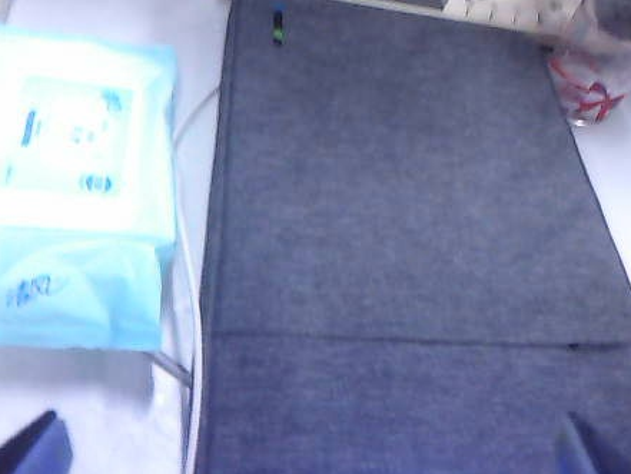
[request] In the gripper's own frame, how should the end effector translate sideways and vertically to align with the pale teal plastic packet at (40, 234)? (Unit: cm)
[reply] 15.0 to the left / 10.1 down
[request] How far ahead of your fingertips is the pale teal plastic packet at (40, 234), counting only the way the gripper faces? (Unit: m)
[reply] 0.188
